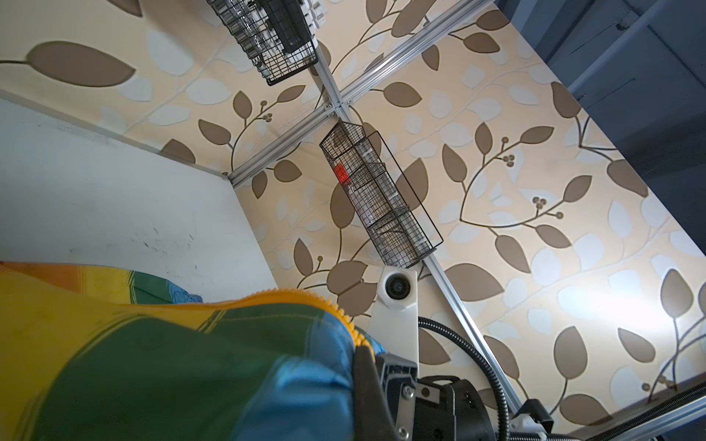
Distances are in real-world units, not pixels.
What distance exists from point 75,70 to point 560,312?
105.8 centimetres

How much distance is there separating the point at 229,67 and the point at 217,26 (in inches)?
3.15

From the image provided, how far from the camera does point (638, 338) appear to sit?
0.565 m

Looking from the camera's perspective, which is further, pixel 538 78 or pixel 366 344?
pixel 538 78

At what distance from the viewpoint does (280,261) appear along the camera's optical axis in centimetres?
78.1

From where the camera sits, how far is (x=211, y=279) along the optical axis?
0.498m

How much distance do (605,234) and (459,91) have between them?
0.500 m

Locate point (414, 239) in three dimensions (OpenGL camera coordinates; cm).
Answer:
(16.6, -4.9, -67.3)

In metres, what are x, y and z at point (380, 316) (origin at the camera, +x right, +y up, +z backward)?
(0.023, -0.079, -0.217)

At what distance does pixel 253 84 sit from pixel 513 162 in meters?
0.685

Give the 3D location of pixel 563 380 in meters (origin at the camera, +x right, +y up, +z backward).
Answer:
(0.503, -0.358, -0.589)

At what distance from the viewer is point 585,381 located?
0.579 metres

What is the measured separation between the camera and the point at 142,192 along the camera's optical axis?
1.507ft

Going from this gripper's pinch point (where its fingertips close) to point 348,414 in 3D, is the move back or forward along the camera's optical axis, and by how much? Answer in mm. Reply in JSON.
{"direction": "back", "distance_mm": 32}

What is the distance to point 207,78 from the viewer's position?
50.2cm

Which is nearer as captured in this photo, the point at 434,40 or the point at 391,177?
the point at 391,177

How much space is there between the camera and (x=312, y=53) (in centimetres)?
36.7

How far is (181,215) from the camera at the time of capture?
0.514m

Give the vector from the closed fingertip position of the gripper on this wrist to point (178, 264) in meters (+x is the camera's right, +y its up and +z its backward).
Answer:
(-0.319, -0.023, -0.354)

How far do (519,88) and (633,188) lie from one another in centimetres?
35.7

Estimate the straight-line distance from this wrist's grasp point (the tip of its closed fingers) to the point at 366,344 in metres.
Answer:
0.009

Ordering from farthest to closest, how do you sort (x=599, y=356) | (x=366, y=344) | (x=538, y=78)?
1. (x=538, y=78)
2. (x=599, y=356)
3. (x=366, y=344)

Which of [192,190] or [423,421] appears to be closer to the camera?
[423,421]

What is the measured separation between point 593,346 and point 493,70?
27.77 inches

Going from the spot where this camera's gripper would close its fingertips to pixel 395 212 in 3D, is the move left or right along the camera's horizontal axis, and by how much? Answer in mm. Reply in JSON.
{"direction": "right", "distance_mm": 115}

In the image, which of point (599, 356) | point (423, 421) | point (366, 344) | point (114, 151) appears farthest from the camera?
point (599, 356)

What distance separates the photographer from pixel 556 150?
2.093ft
